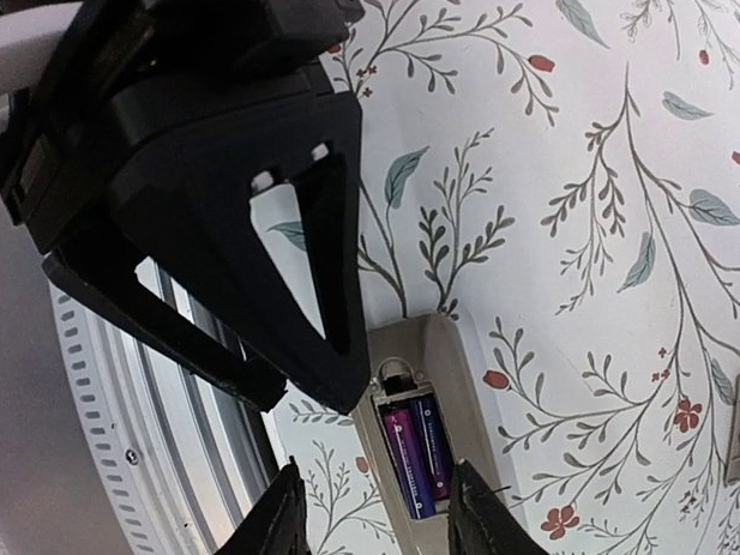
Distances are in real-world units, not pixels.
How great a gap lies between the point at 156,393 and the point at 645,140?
0.877 feet

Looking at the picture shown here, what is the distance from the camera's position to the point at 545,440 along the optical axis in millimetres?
150

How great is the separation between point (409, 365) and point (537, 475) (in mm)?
79

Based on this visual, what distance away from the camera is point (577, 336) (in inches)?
5.76

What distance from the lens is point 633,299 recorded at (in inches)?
5.51

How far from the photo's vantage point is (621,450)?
0.464 ft

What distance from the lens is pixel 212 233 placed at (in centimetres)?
6.1

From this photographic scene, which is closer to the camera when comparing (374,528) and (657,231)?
(657,231)

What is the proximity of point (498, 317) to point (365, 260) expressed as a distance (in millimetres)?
58

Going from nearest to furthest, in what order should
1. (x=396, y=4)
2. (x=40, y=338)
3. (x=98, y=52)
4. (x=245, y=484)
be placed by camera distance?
(x=98, y=52) < (x=396, y=4) < (x=245, y=484) < (x=40, y=338)

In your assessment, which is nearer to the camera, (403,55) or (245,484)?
(403,55)

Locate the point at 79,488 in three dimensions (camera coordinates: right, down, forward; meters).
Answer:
(-0.215, 0.158, 0.224)

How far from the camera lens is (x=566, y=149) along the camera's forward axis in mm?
145

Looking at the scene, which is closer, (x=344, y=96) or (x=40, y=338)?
(x=344, y=96)

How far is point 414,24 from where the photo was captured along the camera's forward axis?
15.8 centimetres

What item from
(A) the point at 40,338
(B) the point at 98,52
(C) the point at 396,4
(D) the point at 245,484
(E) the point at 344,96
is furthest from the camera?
(A) the point at 40,338

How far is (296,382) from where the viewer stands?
9.4 centimetres

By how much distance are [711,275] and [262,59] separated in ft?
0.588

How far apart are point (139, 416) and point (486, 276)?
0.656ft

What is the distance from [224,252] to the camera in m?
0.064

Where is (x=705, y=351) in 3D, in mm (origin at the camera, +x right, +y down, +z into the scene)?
(142, 32, 131)

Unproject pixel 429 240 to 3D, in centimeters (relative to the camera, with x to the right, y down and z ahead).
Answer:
(2.4, -1.5, 16.0)

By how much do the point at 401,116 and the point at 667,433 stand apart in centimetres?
17.9
